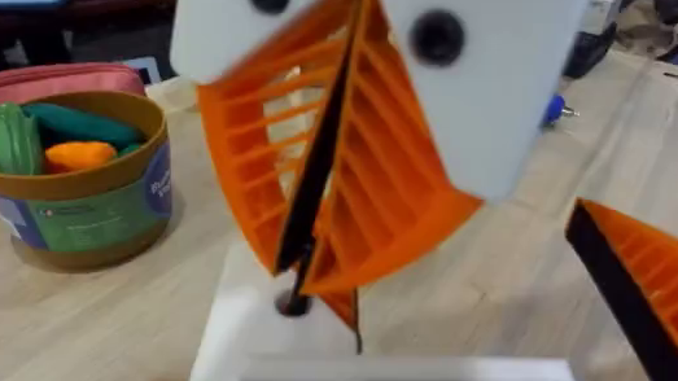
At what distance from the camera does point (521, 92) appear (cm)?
9.9
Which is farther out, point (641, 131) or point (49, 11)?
point (49, 11)
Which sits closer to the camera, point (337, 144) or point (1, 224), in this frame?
point (337, 144)
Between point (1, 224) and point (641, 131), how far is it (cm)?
72.7
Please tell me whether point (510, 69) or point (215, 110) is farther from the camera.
point (215, 110)
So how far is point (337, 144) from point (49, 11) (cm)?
138.5
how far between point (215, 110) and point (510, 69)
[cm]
8.5
